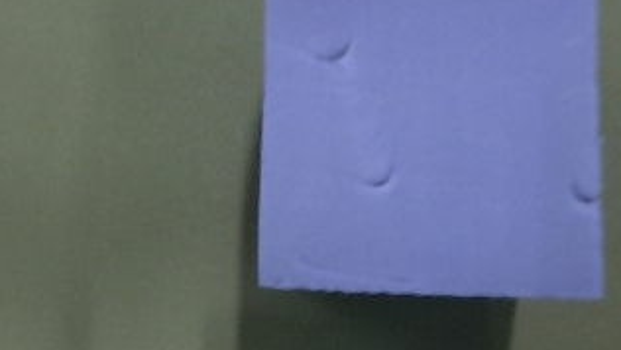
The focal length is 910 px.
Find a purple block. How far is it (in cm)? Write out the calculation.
Location: (433, 150)
Edge pixels: (265, 128), (599, 133)
Apparent size = √((599 - 265)² + (133 - 128)²) = 334 px
Actual size ≈ 6.7 cm
Distance from the camera = focal length × actual size / apparent size = 910 × 6.7 / 334 = 18.3 cm
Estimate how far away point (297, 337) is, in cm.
24.4
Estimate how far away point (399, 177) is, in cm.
18.5
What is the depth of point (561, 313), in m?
0.24
